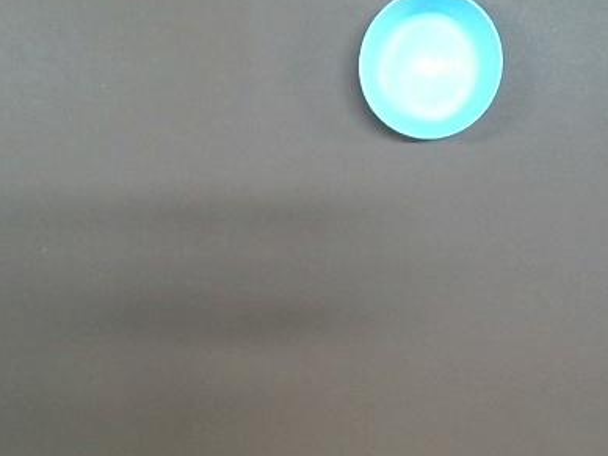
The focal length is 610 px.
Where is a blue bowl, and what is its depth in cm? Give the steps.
Position in the image: (431, 52)
Edge pixels: (359, 64), (502, 64)
Size in pixels = 502 - 359 = 143 px
Physical size: about 12.4 cm
Distance = focal length * physical size / size in pixels = 610 * 12.4 / 143 = 52.9 cm
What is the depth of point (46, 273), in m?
0.626
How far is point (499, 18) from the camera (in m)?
0.534
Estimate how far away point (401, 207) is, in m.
0.585
